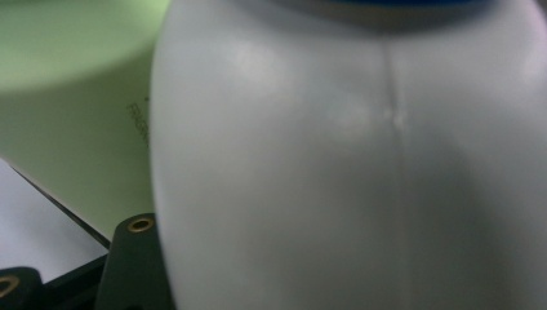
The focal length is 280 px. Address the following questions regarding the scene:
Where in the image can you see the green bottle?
[70, 97]

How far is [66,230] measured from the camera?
22.8 centimetres

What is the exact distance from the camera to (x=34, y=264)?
0.699 ft

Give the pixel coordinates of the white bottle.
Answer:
[348, 169]

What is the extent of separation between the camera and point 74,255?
0.712 ft

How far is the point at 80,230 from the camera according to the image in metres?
0.228

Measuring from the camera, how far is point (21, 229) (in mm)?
228
